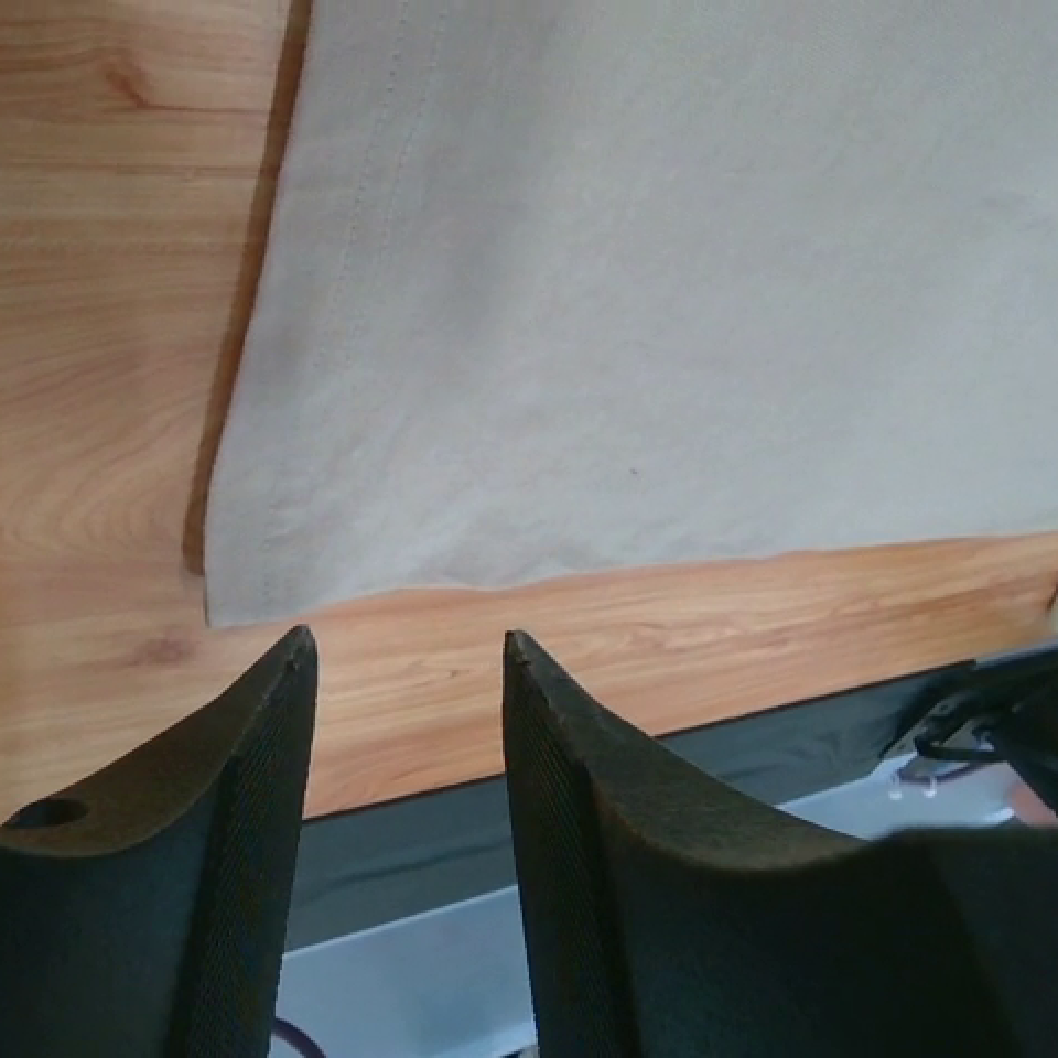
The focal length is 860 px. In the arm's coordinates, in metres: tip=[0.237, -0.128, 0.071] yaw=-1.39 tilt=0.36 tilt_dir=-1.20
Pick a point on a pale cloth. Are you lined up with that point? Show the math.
Pale cloth: at (642, 281)
Going straight down, the gripper lands at: (309, 433)
Offset right in the picture: about 0.078 m
Offset up in the picture: about 0.023 m
Picture right, in the arm's axes = (cos(yaw), sin(yaw)) = (cos(-1.39), sin(-1.39)) = (0.180, -0.984)
Picture up, in the arm's axes = (-sin(yaw), cos(yaw)) = (0.984, 0.180)
Move = offset right * picture right + offset up * picture up = 0.078 * (0.180, -0.984) + 0.023 * (0.984, 0.180) = (0.037, -0.073) m
New position = tip + move = (0.237, -0.128) + (0.037, -0.073) = (0.274, -0.201) m
Length of the move = sqrt(0.037^2 + (-0.073)^2) = 0.082 m
Lined up (within 0.02 m)? 0.082 >= 0.02, so no
